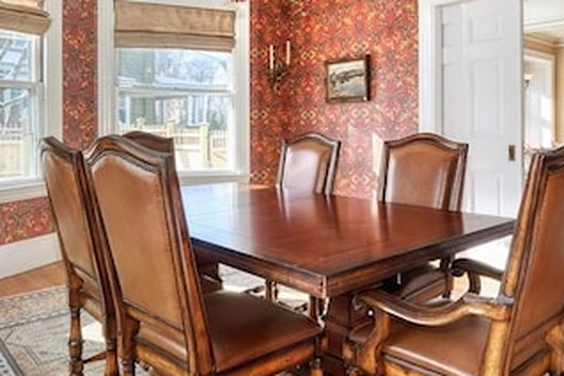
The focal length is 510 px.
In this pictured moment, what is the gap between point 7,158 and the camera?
13.0 feet

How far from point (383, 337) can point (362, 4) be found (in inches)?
134

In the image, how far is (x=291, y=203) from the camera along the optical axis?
8.25 feet

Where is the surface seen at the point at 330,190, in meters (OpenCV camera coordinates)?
(0.28, 0.00, 2.92)

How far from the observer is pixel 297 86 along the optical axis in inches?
194

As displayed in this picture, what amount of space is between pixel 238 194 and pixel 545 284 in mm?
1702

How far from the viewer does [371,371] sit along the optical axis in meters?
1.58

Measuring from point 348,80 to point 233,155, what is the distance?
1.31 m

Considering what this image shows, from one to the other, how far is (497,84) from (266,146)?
2227 millimetres

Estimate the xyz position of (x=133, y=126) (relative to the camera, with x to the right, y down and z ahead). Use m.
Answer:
(-1.32, -0.56, 4.55)

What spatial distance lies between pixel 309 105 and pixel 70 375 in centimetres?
318

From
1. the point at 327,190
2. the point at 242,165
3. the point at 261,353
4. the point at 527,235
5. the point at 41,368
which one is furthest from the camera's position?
the point at 242,165

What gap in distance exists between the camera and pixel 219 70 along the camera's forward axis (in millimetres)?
4783

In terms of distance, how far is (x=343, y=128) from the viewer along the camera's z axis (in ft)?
15.1

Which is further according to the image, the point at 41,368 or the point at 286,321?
the point at 41,368

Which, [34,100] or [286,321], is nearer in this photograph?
[286,321]

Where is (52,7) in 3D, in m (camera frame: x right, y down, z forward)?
(-1.82, -1.43, 3.94)

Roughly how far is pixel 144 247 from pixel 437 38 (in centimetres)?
316

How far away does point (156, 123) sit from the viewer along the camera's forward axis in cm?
465

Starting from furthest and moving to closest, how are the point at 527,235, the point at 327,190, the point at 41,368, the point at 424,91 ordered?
1. the point at 424,91
2. the point at 327,190
3. the point at 41,368
4. the point at 527,235

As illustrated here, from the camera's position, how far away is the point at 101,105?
4325mm

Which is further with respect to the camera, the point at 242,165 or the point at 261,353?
the point at 242,165

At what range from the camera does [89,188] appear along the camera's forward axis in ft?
5.73
